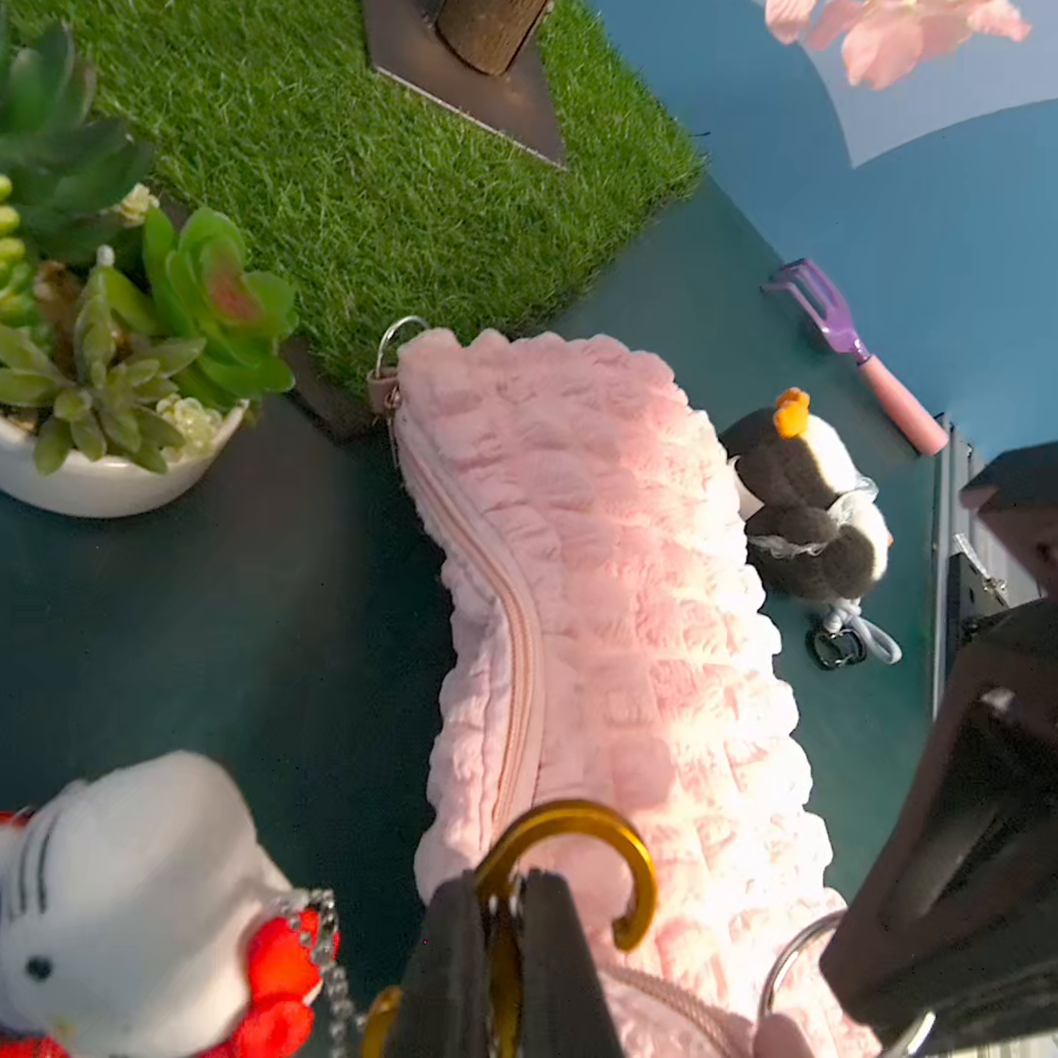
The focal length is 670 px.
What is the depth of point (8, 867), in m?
0.119
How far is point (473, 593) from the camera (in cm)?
21.5
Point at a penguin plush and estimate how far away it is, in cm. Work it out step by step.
Pixel: (814, 523)
Opposite edges: (775, 402), (838, 603)
Apparent span = √((838 − 775)² + (603 − 402)²) = 211 px
Physical span ≈ 10.6 cm
Depth = focal length × physical span ÷ apparent span = 670 × 10.6 ÷ 211 = 33.7 cm
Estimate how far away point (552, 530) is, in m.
0.221
